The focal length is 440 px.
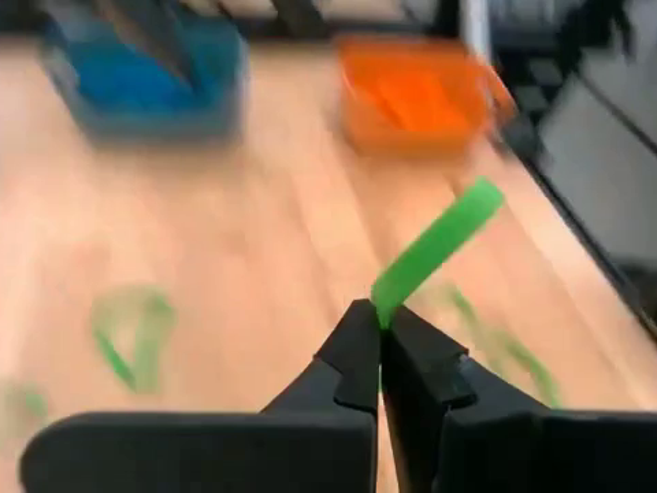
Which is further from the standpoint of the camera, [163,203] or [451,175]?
[451,175]

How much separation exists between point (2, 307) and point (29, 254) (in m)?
0.043

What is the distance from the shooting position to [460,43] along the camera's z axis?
1.778 ft

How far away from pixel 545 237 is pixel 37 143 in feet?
1.438

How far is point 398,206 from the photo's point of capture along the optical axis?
37.9cm

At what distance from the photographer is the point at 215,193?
14.30 inches

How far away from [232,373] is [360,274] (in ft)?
0.378

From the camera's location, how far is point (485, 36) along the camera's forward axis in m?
0.510

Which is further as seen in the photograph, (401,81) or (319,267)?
(401,81)

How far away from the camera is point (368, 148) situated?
1.357 feet

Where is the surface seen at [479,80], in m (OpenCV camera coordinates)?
(0.149, -0.164, 0.433)

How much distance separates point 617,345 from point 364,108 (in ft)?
0.878

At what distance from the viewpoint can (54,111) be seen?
1.334 ft

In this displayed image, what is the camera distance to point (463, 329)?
305 millimetres

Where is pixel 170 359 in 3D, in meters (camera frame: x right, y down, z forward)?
(-0.095, 0.068, 0.267)

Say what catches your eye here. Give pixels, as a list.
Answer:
- green rubber band (437, 252)

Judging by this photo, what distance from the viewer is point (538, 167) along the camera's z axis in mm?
440

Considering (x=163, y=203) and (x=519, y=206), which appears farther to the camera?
(x=519, y=206)
